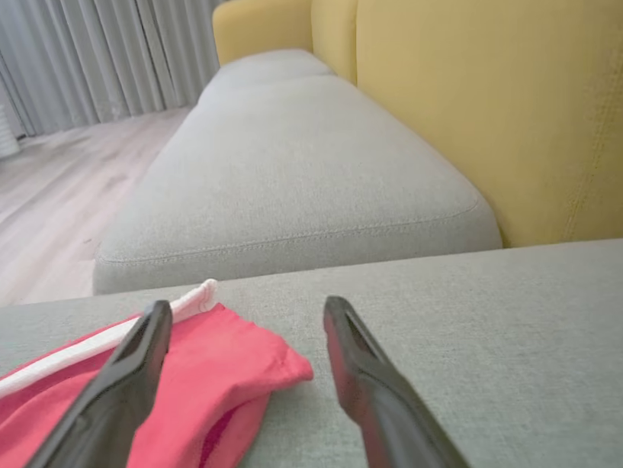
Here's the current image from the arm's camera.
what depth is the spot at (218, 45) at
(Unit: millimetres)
2478 millimetres.
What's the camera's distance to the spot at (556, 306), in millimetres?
279 millimetres.
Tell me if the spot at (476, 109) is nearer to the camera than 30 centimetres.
Nope.
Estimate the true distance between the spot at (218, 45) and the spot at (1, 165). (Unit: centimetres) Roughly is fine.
175 centimetres.
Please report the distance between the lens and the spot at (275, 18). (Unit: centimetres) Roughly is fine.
237 centimetres.
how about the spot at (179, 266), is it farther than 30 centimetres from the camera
Yep.
